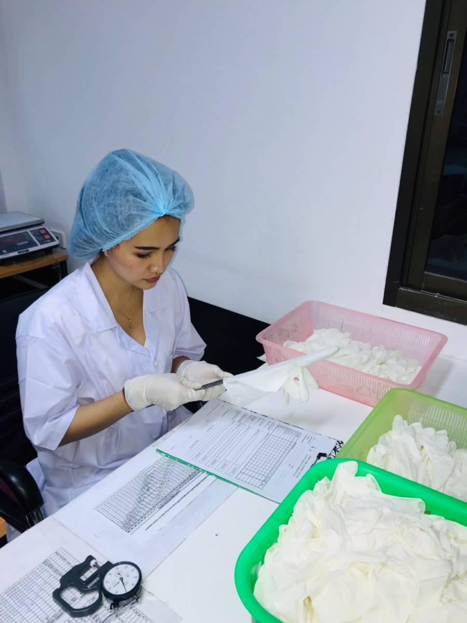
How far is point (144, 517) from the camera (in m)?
0.962
